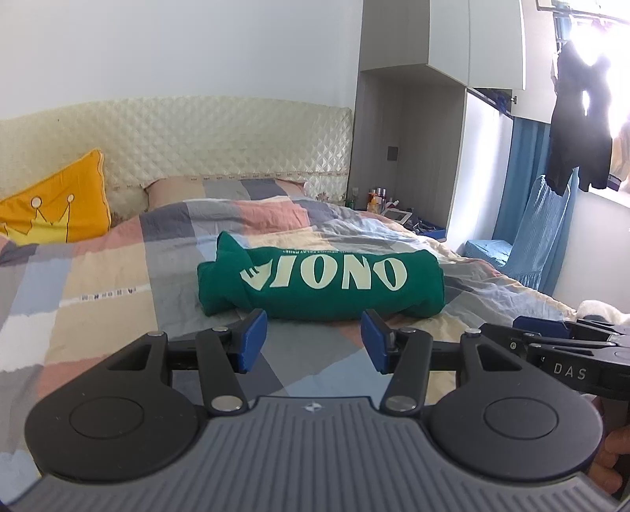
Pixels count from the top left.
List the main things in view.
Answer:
A bed with a headboard, bedding and pillows, a rolled green cloth item, a cabinet, hanging clothes, a blue curtain and a black gripper are in view.
Find the depth of the point at (362, 165). [m]
Answer:
1.68 metres.
how much further back is the spot at (532, 236) compared to the point at (158, 259)
[m]
Answer:
0.48 metres.
Which is nearer to the camera, would you say: the quilted headboard at (221, 134) or the patchwork bedspread at (118, 275)?
Answer:
The patchwork bedspread.
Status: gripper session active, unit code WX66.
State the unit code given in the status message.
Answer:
The unit code is WX66.
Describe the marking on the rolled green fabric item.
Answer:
Large white lettering
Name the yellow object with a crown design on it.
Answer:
A pillow
